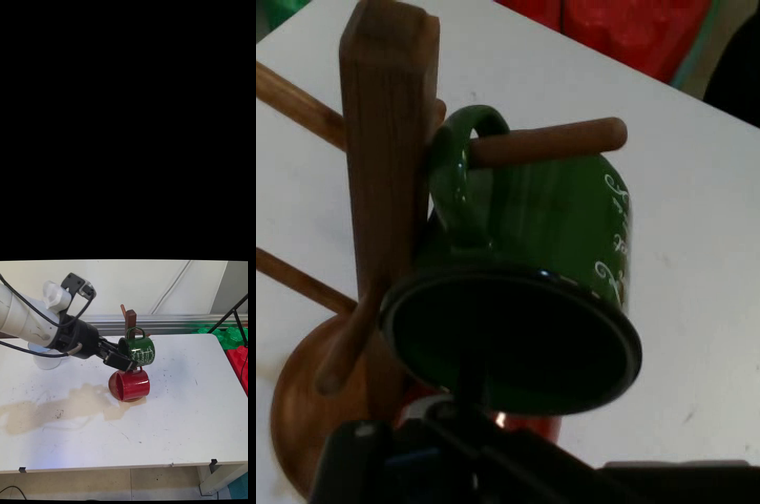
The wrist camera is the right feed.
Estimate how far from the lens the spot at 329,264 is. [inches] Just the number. 19.4
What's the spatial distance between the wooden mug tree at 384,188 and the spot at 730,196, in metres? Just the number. 0.456
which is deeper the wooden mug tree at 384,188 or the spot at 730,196 spot at 730,196
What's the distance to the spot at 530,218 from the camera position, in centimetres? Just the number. 20.3
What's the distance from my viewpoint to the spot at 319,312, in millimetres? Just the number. 470
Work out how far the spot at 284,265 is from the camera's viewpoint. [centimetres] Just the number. 29.8
